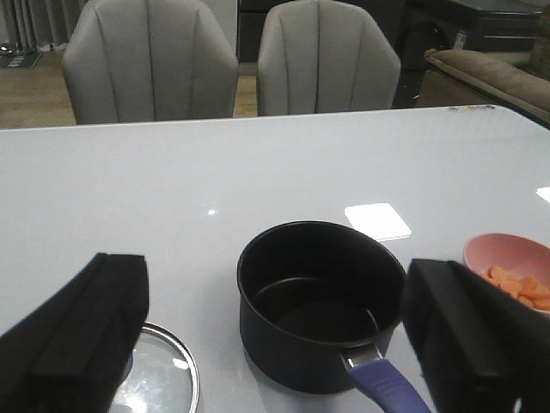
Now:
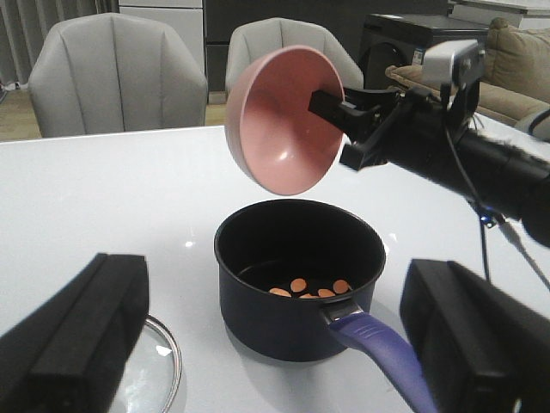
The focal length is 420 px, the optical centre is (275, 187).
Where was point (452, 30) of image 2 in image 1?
[499, 13]
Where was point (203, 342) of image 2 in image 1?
[221, 362]
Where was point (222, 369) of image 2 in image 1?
[238, 394]
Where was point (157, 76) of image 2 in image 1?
[189, 56]
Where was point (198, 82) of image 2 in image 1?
[230, 64]
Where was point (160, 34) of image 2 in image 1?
[194, 14]
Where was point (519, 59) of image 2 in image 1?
out of view
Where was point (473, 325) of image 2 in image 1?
on the gripper
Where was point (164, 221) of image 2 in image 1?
[189, 225]
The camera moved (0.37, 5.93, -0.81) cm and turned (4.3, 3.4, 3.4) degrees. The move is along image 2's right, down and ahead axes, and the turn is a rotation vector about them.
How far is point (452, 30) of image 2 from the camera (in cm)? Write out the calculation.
Match in image 1: (499, 13)
Lens distortion: small
Corrected for the turn = (499, 13) rotated by (-4.3, -3.4, -3.4) degrees = (453, 42)
Disparity in y = 42 - 30 = 12 px
Pixels from centre = 42 - 187 = -145 px
Depth = (focal length * move down - pixels from centre * move ahead) / disparity = (420 * 5.93 - (-145) * (-0.81)) / 12 = (2490.6 - 117.45) / 12 = 2373.15 / 12 = 197.8 cm
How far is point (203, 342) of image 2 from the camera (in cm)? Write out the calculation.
Match in image 1: (221, 362)
Lens distortion: small
Corrected for the turn = (221, 362) rotated by (-4.3, -3.4, -3.4) degrees = (205, 406)
Disparity in y = 406 - 342 = 64 px
Pixels from centre = 406 - 187 = 219 px
Depth = (focal length * move down - pixels from centre * move ahead) / disparity = (420 * 5.93 - 219 * (-0.81)) / 64 = (2490.6 - (-177.39)) / 64 = 2667.99 / 64 = 41.7 cm
